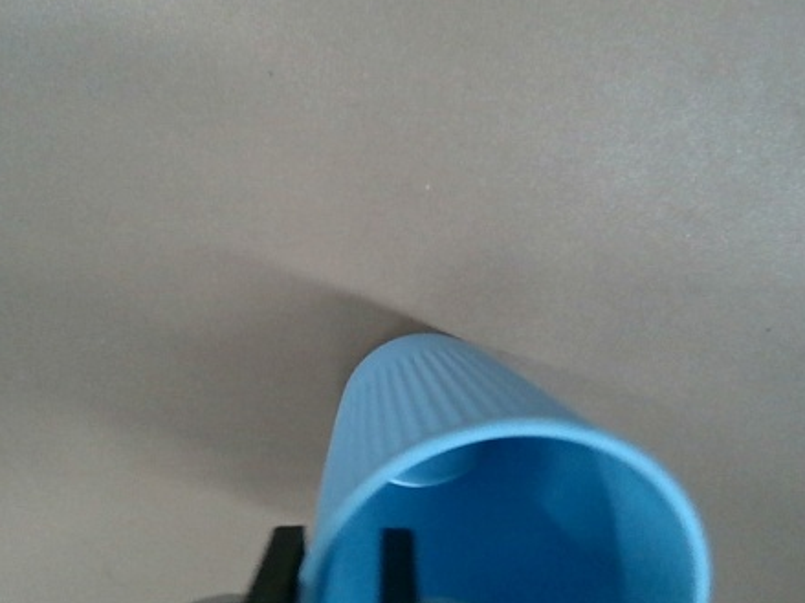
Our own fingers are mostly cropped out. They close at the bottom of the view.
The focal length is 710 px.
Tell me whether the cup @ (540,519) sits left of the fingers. No
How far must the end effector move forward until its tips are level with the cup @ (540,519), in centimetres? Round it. 4
